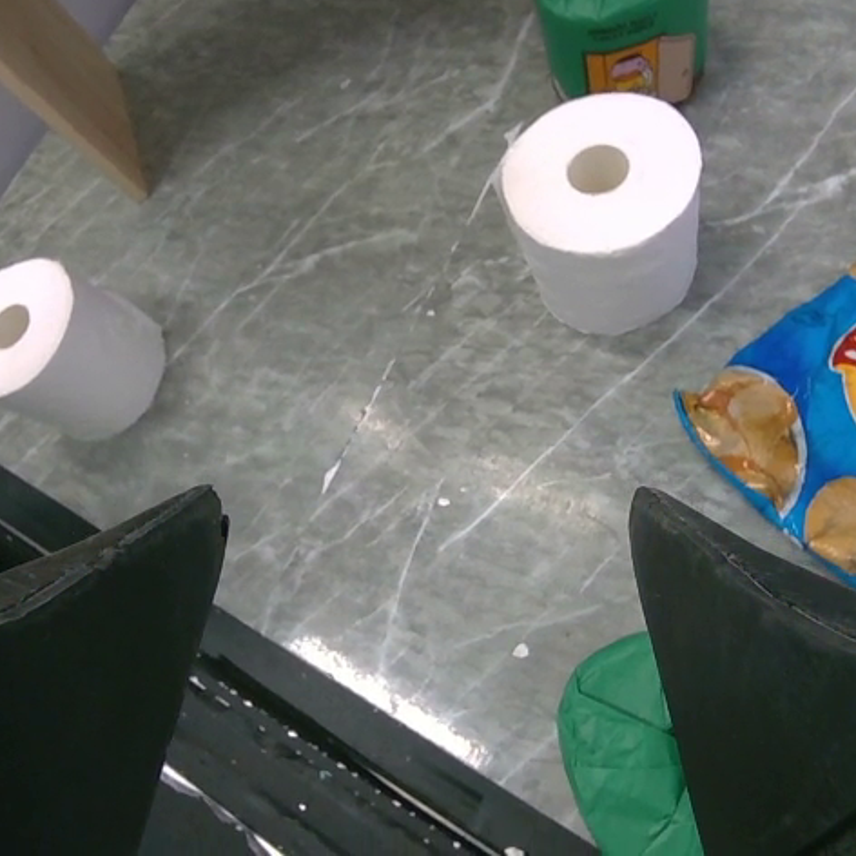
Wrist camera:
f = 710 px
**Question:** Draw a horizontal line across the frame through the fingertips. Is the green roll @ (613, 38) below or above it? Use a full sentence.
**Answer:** The green roll @ (613, 38) appears above the fingertips in the frame.

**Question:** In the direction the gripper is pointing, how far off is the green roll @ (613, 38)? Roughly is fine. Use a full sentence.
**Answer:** The forward distance from the fingertips along the approach axis to the green roll @ (613, 38) is 39cm.

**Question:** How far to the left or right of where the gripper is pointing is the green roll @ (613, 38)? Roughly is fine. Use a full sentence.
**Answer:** I need to move sideways to line up with the green roll @ (613, 38), and the move is 11cm right.

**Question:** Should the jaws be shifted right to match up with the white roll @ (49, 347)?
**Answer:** no

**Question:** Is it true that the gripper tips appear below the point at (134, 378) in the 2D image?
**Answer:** Yes.

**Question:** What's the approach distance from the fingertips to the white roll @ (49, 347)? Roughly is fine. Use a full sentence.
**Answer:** Measured along the approach axis, the fingertips are short of the white roll @ (49, 347) by 27cm.

